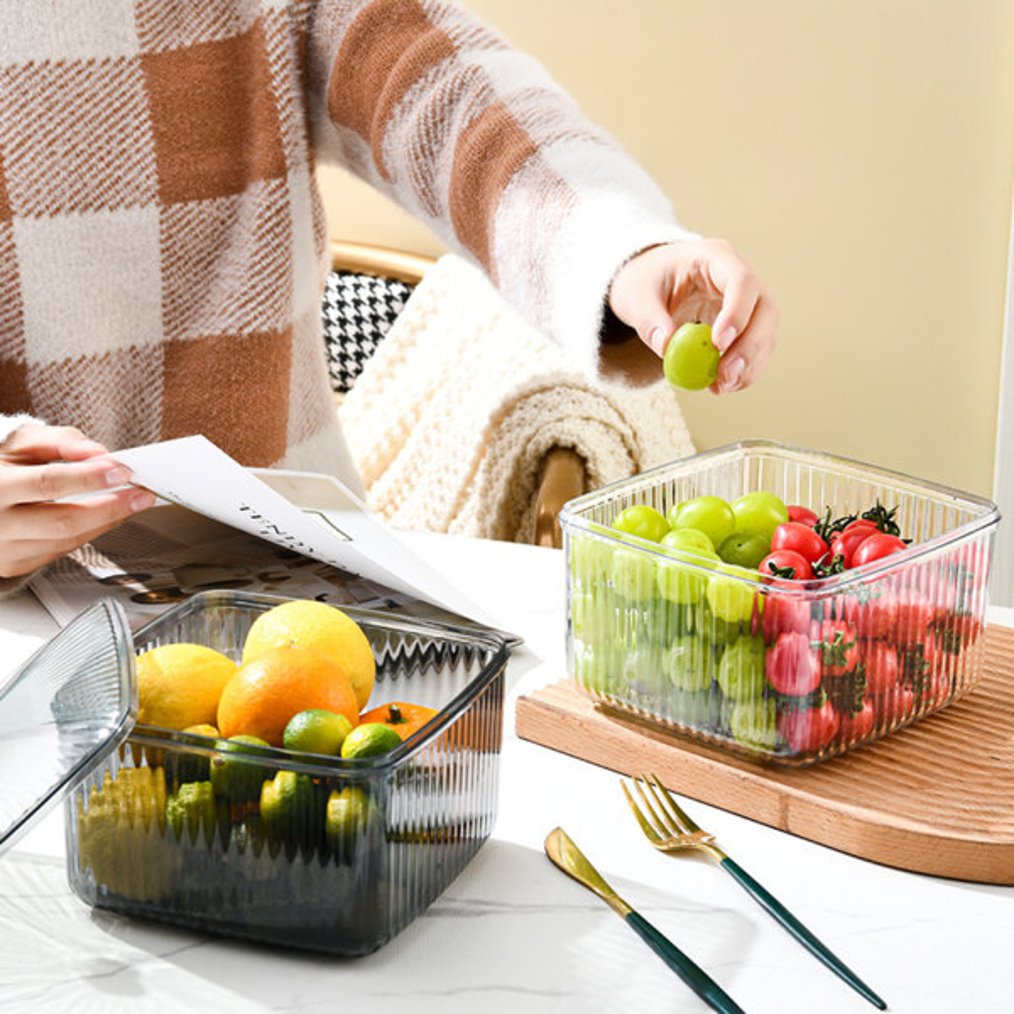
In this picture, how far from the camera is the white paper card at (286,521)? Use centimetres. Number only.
123.7
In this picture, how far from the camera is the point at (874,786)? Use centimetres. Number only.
107.8
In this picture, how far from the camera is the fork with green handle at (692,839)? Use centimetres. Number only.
104.9
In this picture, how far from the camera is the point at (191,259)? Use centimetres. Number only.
159.1
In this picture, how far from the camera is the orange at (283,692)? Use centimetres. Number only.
95.6
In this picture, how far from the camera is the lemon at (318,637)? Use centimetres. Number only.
103.2
